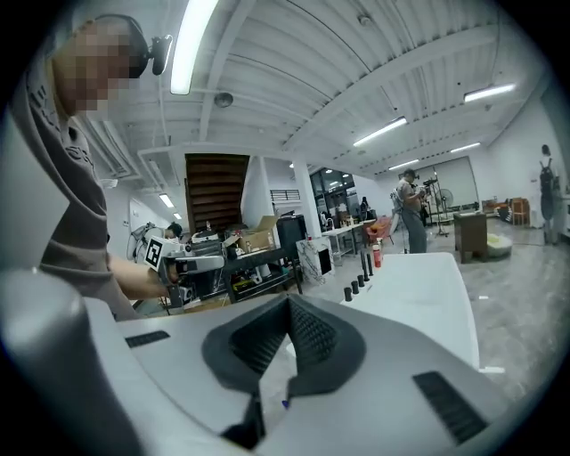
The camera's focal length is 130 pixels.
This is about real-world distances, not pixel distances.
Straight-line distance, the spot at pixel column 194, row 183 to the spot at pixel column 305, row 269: 2.86 meters.
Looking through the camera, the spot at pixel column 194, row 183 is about 2.42 meters away.
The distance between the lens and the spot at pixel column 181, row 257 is 0.22 meters.
